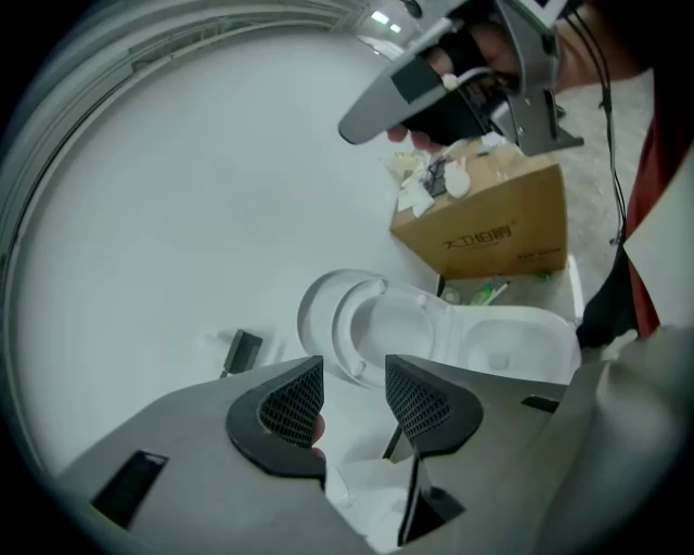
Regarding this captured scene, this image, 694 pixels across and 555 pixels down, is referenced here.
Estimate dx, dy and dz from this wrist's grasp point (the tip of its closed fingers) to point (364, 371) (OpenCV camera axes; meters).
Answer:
(0.035, 0.250, 0.354)

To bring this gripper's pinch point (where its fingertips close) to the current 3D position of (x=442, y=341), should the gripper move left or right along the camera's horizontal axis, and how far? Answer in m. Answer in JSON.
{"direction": "right", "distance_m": 0.337}

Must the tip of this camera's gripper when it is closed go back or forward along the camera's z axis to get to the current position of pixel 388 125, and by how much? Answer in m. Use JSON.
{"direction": "back", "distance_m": 0.018}

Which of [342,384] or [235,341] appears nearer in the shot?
[235,341]

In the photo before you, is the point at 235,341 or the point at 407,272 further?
the point at 407,272

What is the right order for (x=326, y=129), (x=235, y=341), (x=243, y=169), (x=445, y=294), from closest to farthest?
(x=235, y=341) → (x=243, y=169) → (x=326, y=129) → (x=445, y=294)

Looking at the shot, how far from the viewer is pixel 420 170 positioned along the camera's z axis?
2.445ft

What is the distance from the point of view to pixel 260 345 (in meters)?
0.506

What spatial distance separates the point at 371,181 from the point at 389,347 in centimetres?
84.9

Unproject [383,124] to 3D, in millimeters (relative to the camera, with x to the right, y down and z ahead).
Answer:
(23, -108, 92)

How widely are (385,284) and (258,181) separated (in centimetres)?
64.0

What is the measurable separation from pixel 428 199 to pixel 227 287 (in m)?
0.881

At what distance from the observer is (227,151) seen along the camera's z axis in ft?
1.594

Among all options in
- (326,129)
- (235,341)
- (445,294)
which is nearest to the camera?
(235,341)

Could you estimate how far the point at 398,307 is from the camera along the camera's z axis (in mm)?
570

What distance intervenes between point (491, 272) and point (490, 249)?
22.8 cm

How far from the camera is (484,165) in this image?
46.2 cm

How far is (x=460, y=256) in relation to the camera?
31.07 inches

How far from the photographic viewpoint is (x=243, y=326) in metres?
0.491

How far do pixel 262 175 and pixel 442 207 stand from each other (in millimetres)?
749

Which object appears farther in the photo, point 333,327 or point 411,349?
point 411,349

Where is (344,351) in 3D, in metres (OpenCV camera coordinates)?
(-0.020, 0.232, 0.460)

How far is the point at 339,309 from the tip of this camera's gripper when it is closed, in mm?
388

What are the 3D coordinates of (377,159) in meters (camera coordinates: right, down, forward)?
(0.171, -0.731, 0.910)

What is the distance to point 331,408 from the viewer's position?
591 mm

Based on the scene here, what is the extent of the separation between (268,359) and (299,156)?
878 millimetres

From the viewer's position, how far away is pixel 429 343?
1.825 ft
